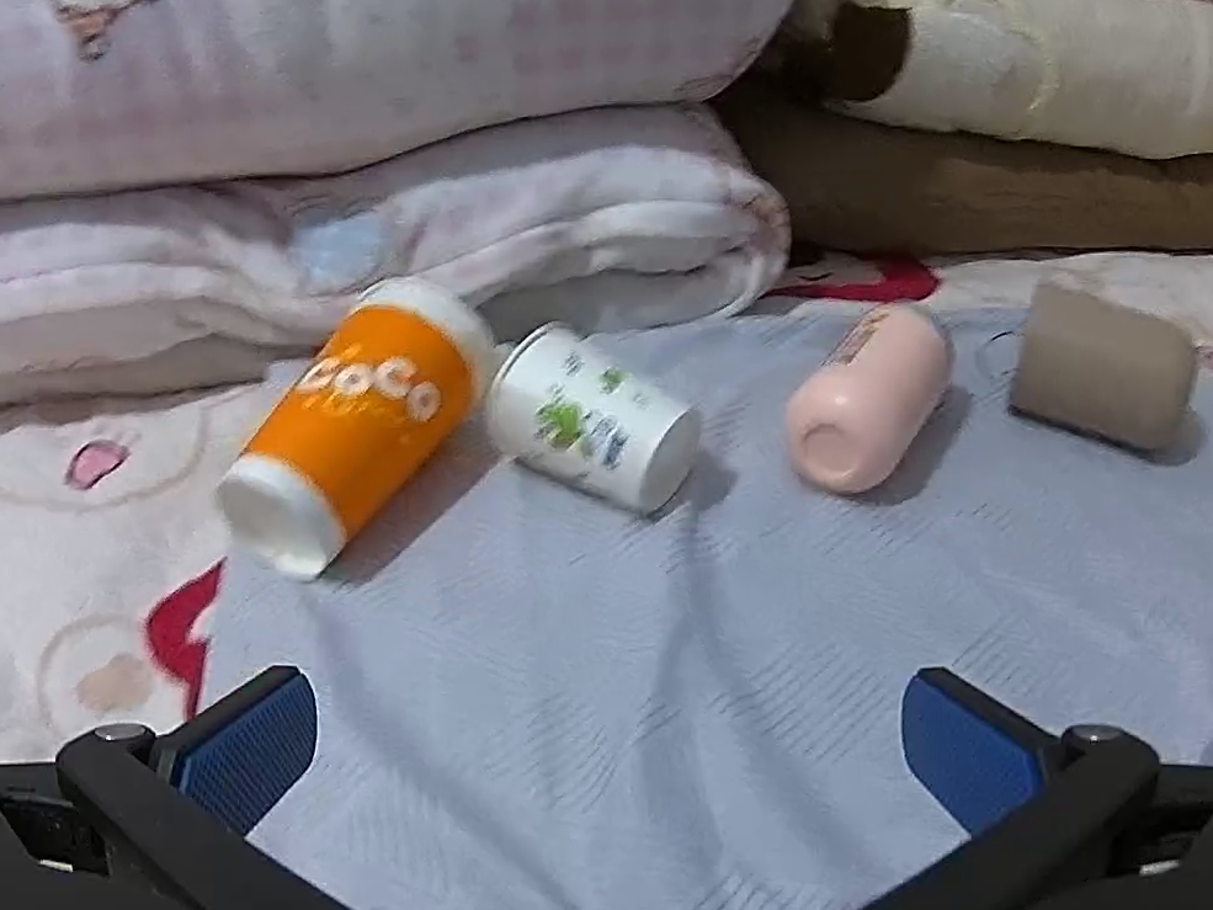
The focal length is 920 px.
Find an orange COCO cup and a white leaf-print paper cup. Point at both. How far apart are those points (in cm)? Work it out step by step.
Orange COCO cup: pixel (405, 365), depth ≈ 40.4 cm
White leaf-print paper cup: pixel (584, 420), depth ≈ 39.5 cm
Offset in the image plane ≈ 8.4 cm
Depth offset = 40.4 - 39.5 = 0.9 cm
Total distance = sqrt(offset in the image plane^2 + depth offset^2) = sqrt(8.4^2 + 0.9^2) = 8.4 cm
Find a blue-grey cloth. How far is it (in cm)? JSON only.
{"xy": [584, 709], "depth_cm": 33.0}
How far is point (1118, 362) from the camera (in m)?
0.435
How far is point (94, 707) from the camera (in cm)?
32.9
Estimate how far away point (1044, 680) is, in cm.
33.6
